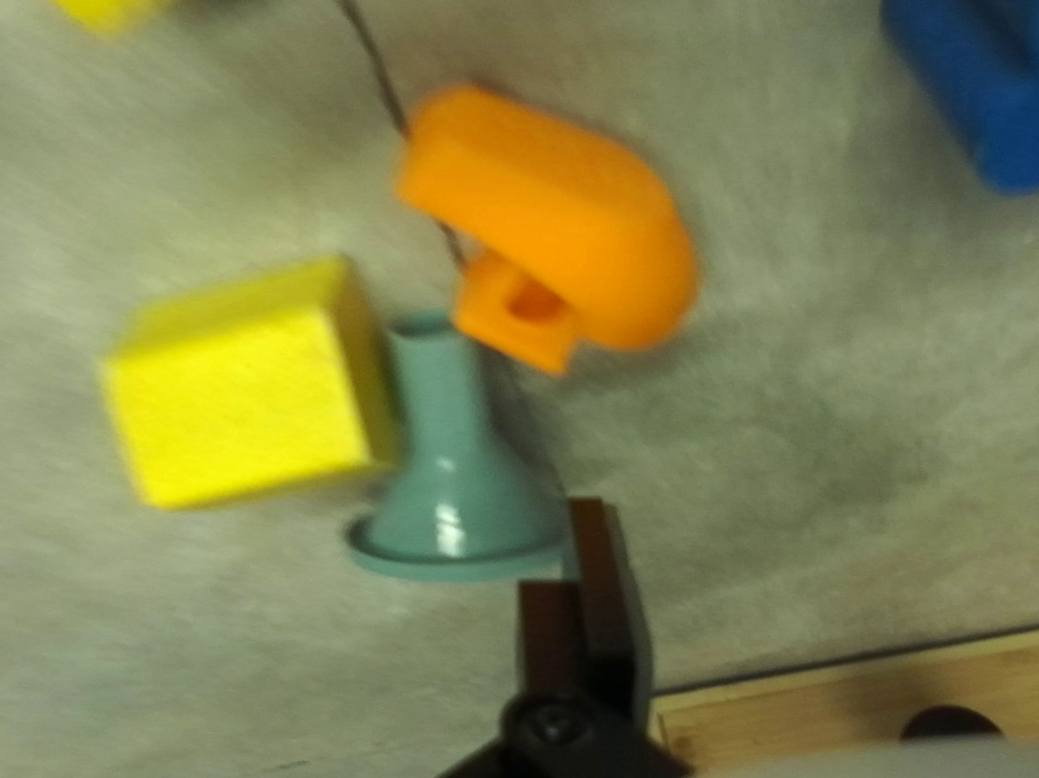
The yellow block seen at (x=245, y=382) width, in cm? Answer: My estimate is 4.7 centimetres.
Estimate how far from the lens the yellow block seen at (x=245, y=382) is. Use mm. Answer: It's roughly 168 millimetres from the lens.
